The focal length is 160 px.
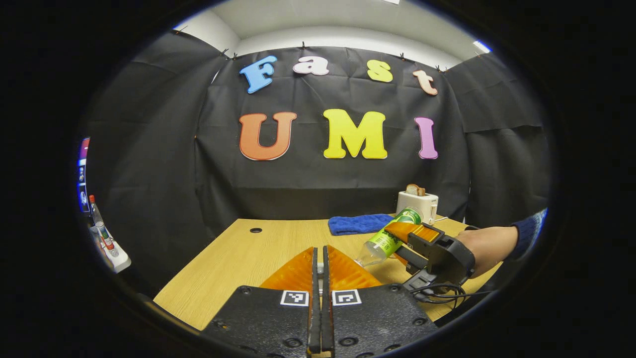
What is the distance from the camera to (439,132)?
74.5cm

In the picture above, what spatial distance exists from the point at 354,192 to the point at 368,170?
14.0 cm

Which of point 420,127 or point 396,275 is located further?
point 420,127

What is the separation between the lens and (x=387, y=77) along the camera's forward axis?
0.763 metres

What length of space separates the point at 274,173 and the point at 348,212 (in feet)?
1.312

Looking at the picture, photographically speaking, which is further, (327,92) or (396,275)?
(327,92)

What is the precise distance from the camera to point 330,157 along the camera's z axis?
28.41 inches

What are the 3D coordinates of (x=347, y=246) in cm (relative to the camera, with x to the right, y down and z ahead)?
(9.7, 23.8, 46.9)

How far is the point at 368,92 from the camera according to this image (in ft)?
2.450

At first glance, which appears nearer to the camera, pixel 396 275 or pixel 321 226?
pixel 396 275

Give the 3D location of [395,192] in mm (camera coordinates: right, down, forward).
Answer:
(395, 60, 733)

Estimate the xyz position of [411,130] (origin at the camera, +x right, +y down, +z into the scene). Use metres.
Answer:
(0.535, -0.333, 0.747)

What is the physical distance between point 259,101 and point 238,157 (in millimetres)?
376

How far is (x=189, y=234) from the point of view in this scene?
21.55 inches

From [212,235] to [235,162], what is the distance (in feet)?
1.523

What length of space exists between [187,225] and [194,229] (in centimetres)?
4.9

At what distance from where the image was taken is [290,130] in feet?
2.379

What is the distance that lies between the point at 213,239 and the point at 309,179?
0.638 meters

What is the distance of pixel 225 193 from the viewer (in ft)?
2.272

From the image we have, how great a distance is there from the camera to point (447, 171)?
0.720m

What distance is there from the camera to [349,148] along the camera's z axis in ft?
2.380
